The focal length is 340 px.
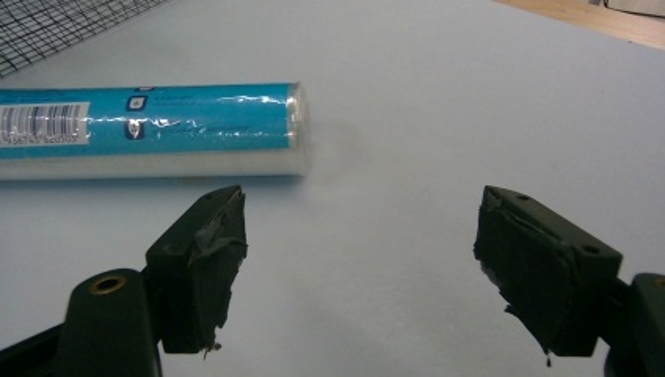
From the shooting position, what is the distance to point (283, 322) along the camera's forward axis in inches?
6.96

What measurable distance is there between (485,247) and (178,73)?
304 mm

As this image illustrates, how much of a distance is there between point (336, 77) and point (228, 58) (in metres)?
0.106

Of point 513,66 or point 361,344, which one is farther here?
point 513,66

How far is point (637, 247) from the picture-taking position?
0.197 meters

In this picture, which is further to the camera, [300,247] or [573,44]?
[573,44]

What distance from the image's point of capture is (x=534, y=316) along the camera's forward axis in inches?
2.95

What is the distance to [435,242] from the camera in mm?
201

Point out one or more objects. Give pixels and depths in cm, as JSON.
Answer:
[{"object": "roll", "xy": [159, 128], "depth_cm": 19.4}]

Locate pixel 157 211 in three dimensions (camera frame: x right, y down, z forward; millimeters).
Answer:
(-111, 15, 217)

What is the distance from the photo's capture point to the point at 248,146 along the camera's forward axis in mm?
197

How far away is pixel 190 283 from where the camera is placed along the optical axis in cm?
6.7

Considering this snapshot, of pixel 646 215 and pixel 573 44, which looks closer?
pixel 646 215

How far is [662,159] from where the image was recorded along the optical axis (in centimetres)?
23.5

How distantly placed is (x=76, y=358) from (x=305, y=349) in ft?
0.442

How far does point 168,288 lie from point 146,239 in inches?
6.28

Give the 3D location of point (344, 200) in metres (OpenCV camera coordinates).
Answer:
(0.008, 0.008, 0.219)

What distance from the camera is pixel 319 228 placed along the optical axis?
0.208m
